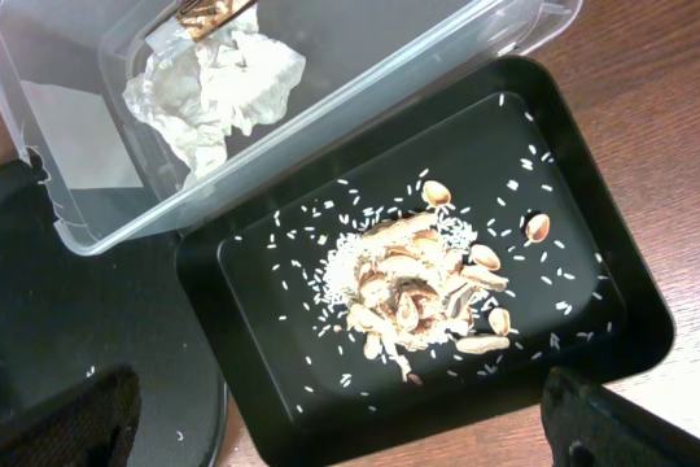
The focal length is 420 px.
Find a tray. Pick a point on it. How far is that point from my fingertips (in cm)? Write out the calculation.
Where the fingertips would meet: at (337, 387), depth ~ 9.5 cm
Tray: at (493, 122), depth ~ 27.1 cm
Ahead = object depth - fingertip depth = 27.1 - 9.5 = 17.6 cm
Right of the fingertips ~ 10.0 cm
Down from the fingertips ~ -10.6 cm
Distance = sqrt(ahead**2 + right**2 + down**2) = sqrt(17.6**2 + 10.0**2 + (-10.6)**2) = 22.8 cm
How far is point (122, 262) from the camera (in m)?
0.370
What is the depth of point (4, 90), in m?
0.260
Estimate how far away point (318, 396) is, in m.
0.325
